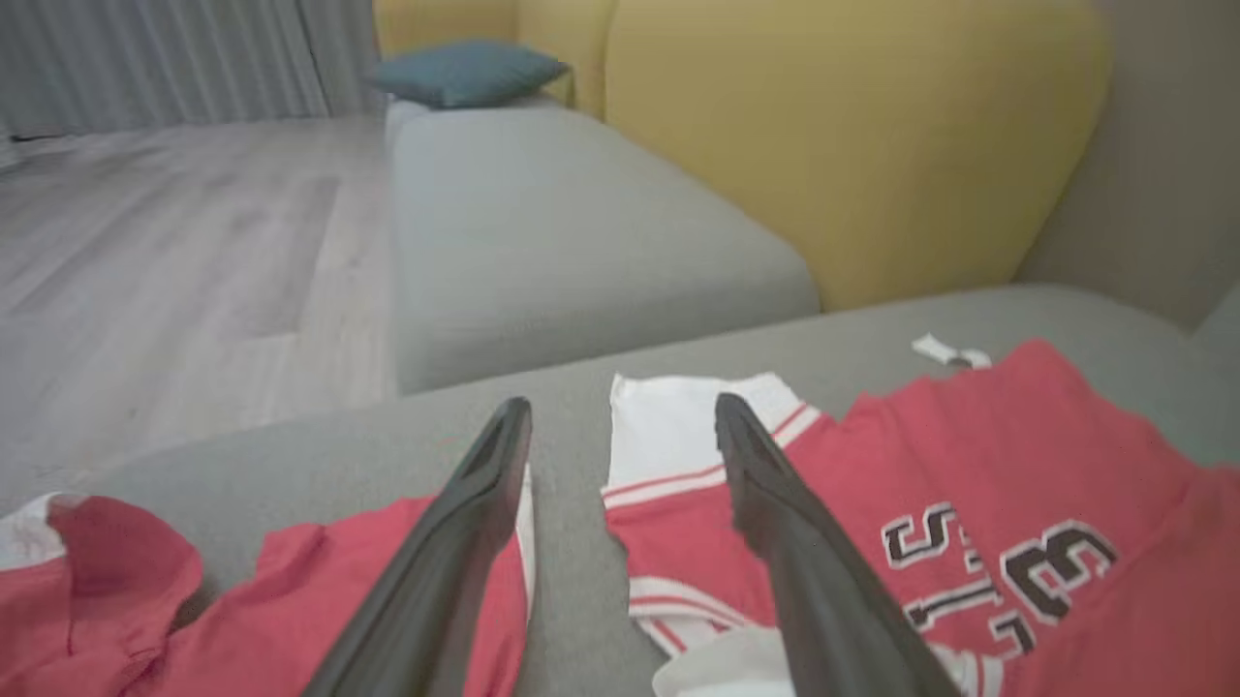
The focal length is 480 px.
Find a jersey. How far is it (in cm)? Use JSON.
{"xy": [968, 466], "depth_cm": 29.2}
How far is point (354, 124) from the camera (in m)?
2.675
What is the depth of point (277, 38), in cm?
256.2
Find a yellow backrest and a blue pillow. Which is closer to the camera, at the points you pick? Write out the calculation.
Yellow backrest: at (852, 145), depth: about 61.5 cm
Blue pillow: at (465, 72), depth: about 133.2 cm
Comparison: 61.5 < 133.2
Answer: yellow backrest
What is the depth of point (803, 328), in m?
0.454
